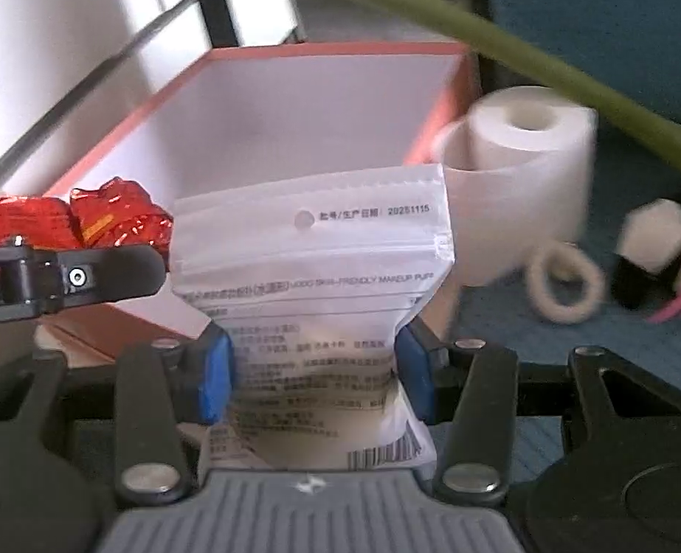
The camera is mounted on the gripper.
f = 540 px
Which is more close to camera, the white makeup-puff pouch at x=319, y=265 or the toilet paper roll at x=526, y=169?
white makeup-puff pouch

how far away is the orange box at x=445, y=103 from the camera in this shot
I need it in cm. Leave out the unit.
40.4

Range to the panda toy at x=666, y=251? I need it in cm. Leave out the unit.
33.8

